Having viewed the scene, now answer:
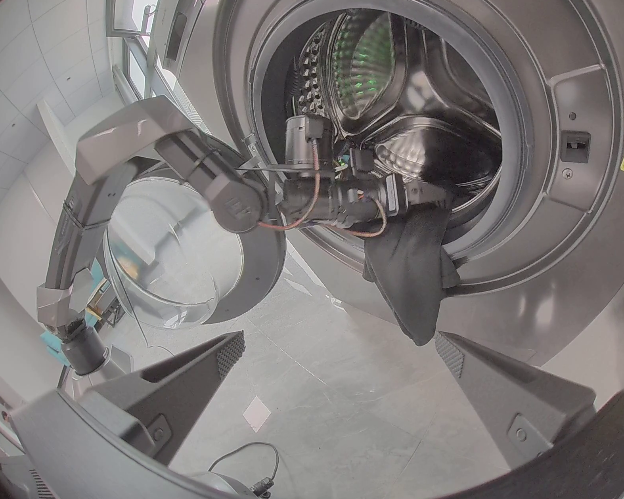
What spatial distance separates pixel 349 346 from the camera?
0.55 metres

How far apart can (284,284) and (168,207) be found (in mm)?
632

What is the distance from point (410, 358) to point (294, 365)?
13.39 inches

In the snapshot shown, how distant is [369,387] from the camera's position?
44.7 centimetres

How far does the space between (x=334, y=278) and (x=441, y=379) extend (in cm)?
35.5

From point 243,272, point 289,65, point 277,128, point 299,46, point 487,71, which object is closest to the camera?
point 487,71

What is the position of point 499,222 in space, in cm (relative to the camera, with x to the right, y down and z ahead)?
(16.9, -2.1, 14.0)

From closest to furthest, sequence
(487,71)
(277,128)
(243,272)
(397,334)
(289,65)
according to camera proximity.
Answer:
(487,71) → (289,65) → (277,128) → (243,272) → (397,334)

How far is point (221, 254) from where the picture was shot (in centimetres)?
36.5

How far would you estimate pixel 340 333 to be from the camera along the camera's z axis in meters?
0.60

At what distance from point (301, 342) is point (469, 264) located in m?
0.57

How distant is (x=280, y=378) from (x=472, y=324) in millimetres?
545

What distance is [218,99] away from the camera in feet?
0.83

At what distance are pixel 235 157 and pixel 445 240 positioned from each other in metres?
0.33

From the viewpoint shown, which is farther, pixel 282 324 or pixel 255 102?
pixel 282 324

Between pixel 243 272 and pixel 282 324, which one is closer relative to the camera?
pixel 243 272

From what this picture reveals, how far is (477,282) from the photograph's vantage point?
21.1cm

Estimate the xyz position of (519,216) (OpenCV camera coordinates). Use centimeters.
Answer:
(17.8, -2.4, 12.3)

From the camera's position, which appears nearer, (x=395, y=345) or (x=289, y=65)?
(x=289, y=65)

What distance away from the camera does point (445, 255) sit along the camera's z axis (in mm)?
217

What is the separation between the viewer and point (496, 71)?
0.07 meters

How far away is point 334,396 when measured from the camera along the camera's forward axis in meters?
0.47

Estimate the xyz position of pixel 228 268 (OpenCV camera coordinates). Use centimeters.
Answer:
(-16.0, 3.7, 38.5)
